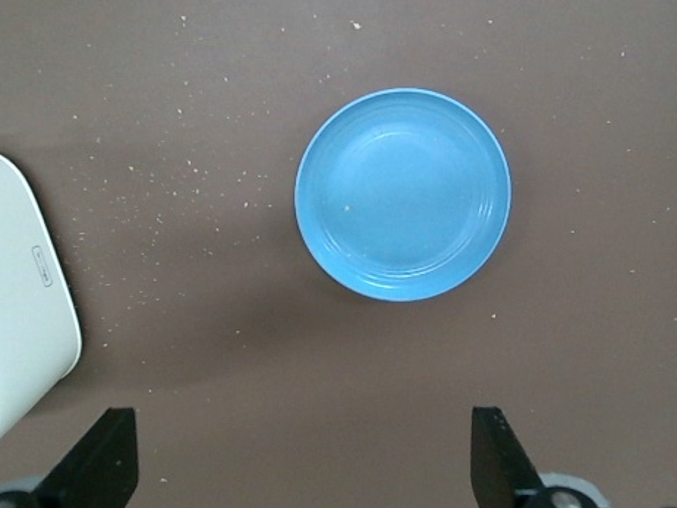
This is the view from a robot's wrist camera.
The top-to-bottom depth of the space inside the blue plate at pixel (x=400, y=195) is 1.6cm.
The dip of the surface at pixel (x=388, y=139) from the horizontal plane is 3°.
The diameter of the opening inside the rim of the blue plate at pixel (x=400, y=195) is 18.5cm.
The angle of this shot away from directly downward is 15°.
